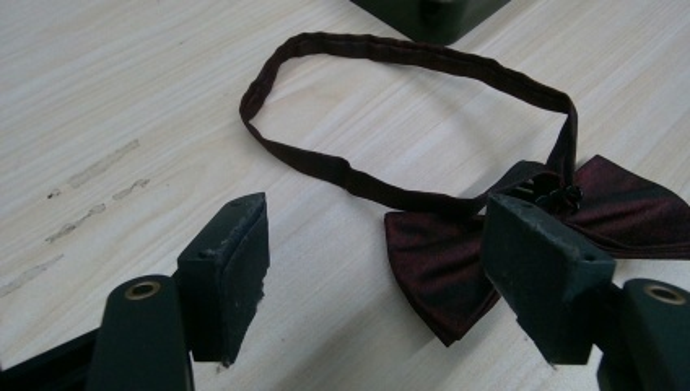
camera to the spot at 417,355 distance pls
136 millimeters
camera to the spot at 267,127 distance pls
190 millimeters
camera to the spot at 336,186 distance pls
172 millimeters
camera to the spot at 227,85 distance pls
205 millimeters
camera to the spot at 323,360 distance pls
137 millimeters
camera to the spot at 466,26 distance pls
211 millimeters
